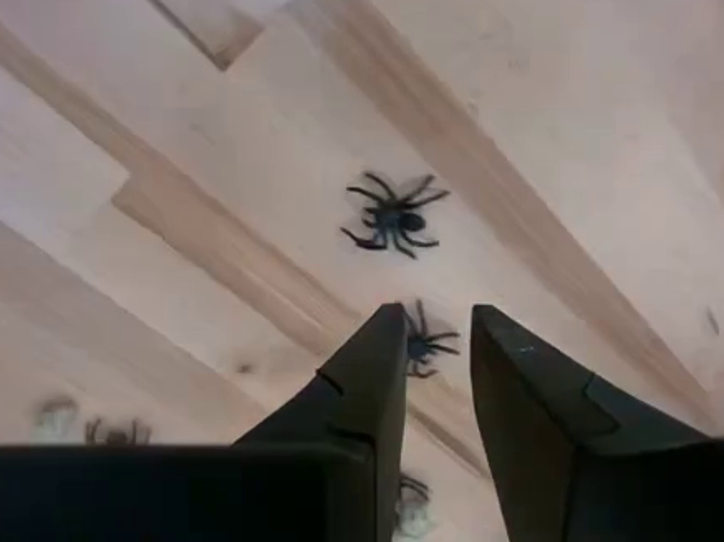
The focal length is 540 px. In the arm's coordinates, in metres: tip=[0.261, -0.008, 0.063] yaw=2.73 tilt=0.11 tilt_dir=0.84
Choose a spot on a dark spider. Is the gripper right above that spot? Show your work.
Dark spider: at (395, 221)
Spot straight below the gripper: (438, 202)
Offset right in the image ≈ -0.014 m
Offset up in the image ≈ -0.006 m
Image right, in the arm's axes = (cos(yaw), sin(yaw)) = (cos(2.73), sin(2.73)) = (-0.916, 0.400)
Image up, in the arm's axes = (-sin(yaw), cos(yaw)) = (-0.400, -0.916)
Move = offset right × image right + offset up × image up = -0.014 × (-0.916, 0.400) + (-0.006) × (-0.400, -0.916) = (0.015, 0.000) m
Goal = tip + move = (0.261, -0.008) + (0.015, 0.000) = (0.276, -0.008) m
Distance to move = √(0.015² + 0.000²) = 0.015 m
Lined up (within 0.02 m)? 0.015 < 0.02, so yes
